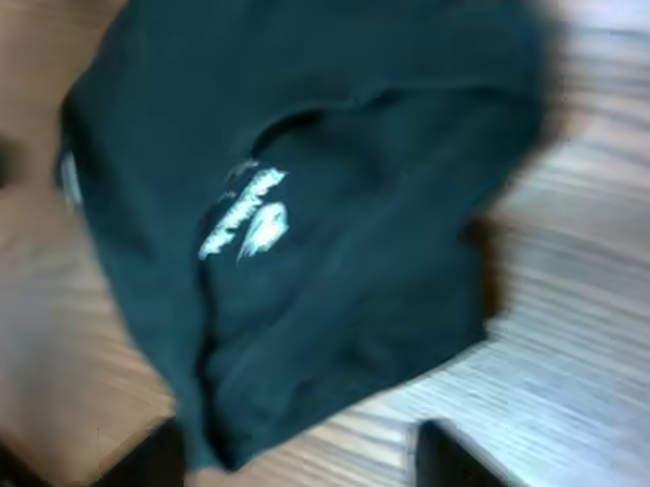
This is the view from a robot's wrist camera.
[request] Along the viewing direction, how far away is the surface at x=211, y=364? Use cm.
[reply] About 24.2 cm from the camera.
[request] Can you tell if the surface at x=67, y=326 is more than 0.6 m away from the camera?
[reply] no
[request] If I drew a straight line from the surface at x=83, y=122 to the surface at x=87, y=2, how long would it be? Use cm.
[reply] Estimated: 5.8 cm.
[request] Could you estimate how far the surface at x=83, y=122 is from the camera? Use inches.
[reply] Somewhere near 9.8 in.
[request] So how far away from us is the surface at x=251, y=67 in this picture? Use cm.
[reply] 20.1 cm.
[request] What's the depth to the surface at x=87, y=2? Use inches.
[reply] Estimated at 9.7 in.
